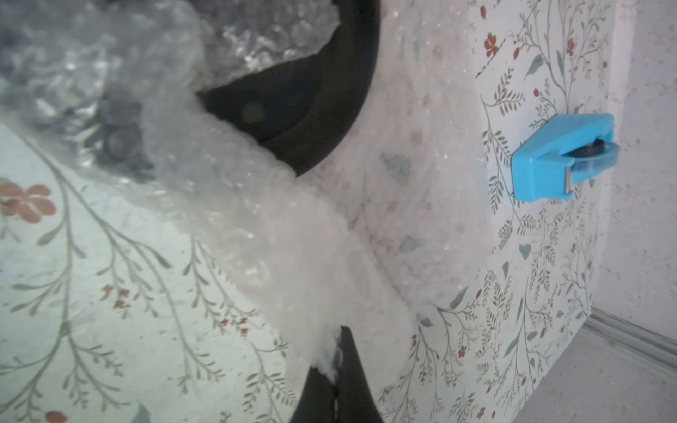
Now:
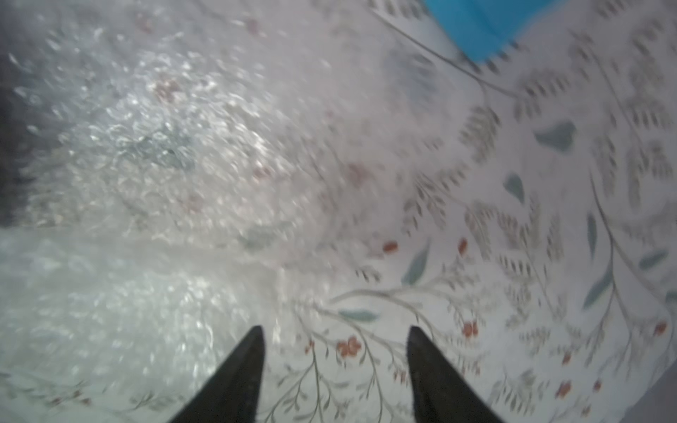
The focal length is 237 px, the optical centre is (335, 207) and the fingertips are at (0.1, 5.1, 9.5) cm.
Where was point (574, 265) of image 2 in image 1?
[509, 326]
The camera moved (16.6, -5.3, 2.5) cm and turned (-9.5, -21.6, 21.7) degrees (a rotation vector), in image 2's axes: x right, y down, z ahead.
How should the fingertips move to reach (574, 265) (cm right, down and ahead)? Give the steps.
Match in image 1: (509, 326)
Lens distortion: small
With the camera's turn undone = (509, 326) rotated by (9.5, 21.6, -21.7) degrees = (740, 204)
Disparity in x = 740 - 574 = 166 px
Pixels from centre = 740 - 335 = 405 px
Depth = (focal length * move right - pixels from centre * move ahead) / disparity = (237 * 16.6 - 405 * 2.5) / 166 = (3934.2 - 1012.5) / 166 = 2921.7 / 166 = 17.6 cm
Right of the camera ~ 17.8 cm
Down from the camera ~ 4.1 cm
From the fingertips = (right, down, depth) - fingertips = (17.8, 4.1, 17.6) - (0.1, 5.1, 9.5) = (17.7, -1.0, 8.1) cm
Between the fingers? no
